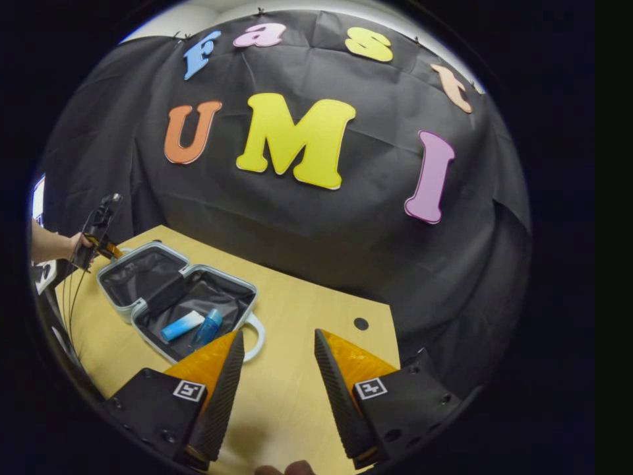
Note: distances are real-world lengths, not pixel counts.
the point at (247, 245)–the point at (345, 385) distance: 0.75 metres.
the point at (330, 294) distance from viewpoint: 0.73 metres.
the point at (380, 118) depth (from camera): 0.59 metres.
